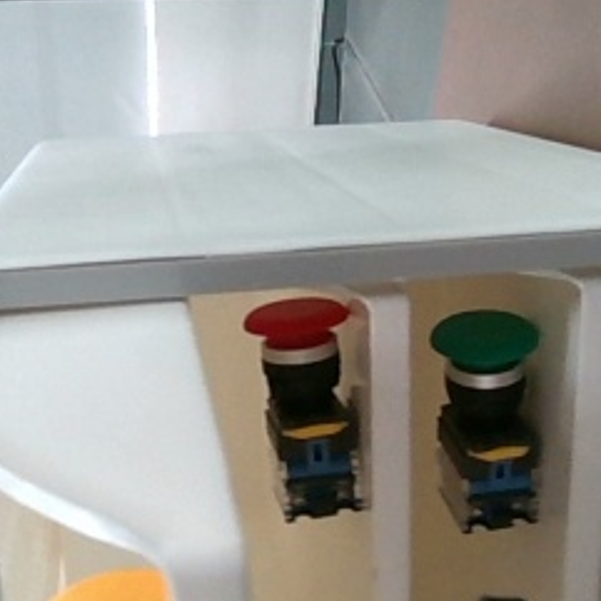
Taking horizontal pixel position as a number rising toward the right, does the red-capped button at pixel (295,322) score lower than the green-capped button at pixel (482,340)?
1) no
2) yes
2)
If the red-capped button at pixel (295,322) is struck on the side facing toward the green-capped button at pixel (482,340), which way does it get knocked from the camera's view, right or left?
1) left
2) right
1)
